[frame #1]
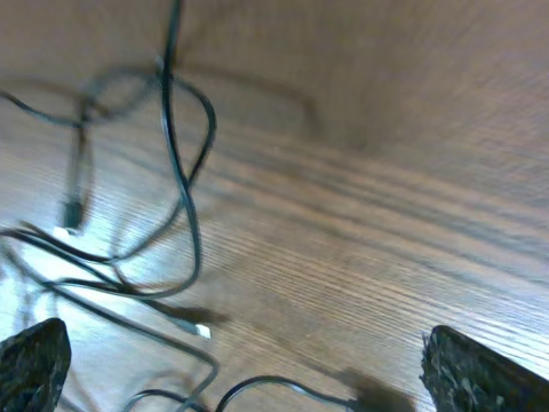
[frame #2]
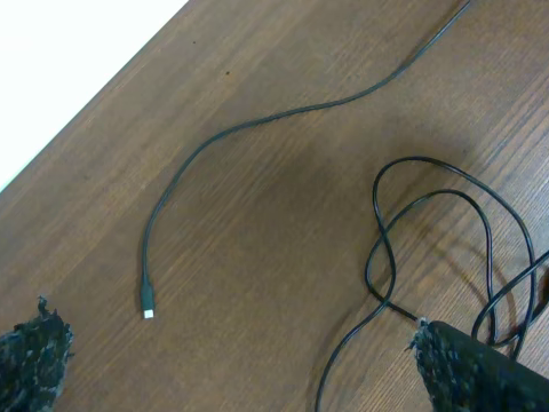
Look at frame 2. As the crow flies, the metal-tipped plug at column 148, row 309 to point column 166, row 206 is 4 in.
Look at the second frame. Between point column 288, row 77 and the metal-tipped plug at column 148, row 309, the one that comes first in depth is the metal-tipped plug at column 148, row 309.
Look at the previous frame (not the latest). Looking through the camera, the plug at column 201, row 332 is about 8 in away.
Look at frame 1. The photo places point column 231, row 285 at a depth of 8 in.
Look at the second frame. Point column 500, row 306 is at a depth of 12 in.
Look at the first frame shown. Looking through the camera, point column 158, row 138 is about 8 in away.
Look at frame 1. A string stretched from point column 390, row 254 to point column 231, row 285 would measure 3 in.
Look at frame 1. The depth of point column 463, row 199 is 6 in.
